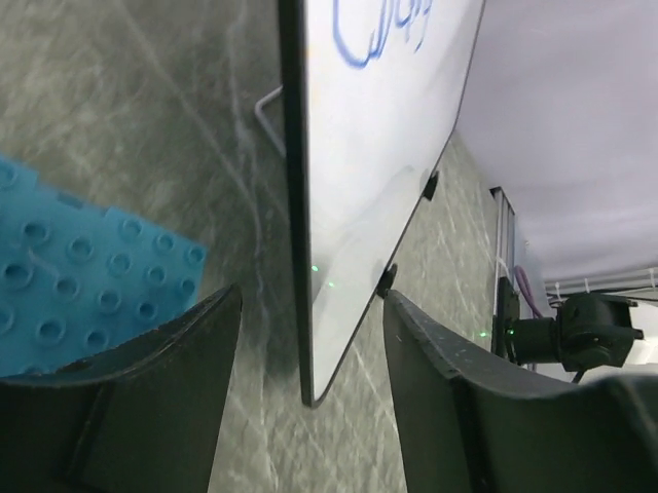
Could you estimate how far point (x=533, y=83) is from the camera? about 57.3 cm
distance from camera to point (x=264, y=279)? about 25.3 cm
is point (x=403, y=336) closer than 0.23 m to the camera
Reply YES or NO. YES
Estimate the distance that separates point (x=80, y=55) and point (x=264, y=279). about 15.1 cm
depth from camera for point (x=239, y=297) about 14.5 cm
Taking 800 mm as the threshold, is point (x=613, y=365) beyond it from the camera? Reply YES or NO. NO
